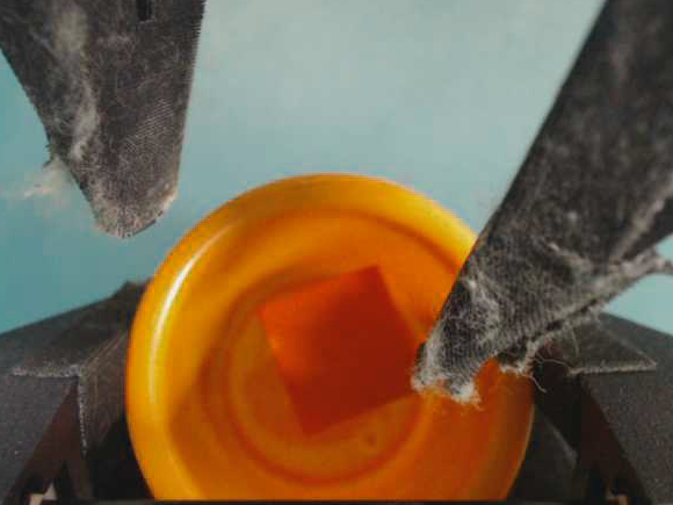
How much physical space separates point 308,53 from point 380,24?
0.096 feet

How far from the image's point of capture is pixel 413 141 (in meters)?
0.256

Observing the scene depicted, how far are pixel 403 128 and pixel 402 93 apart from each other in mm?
14

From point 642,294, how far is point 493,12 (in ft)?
0.377

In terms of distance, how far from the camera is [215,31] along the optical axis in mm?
265

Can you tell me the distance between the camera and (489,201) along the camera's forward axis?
252 mm

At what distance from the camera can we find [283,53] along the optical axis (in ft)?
0.865

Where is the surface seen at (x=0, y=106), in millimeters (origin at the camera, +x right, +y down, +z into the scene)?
(-117, -51, 254)

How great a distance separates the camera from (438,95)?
0.261 meters

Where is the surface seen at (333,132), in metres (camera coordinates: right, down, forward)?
(-0.001, -0.041, 0.255)

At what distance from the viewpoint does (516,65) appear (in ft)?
0.874

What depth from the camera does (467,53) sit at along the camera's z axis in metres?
0.267

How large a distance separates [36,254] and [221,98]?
0.268 ft

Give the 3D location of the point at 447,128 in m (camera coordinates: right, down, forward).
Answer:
(0.039, -0.043, 0.257)

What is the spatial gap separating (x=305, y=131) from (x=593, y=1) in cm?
12.2

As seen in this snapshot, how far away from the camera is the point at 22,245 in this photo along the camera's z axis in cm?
24.3

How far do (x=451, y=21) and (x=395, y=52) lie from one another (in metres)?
0.026

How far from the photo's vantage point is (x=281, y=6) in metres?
0.270
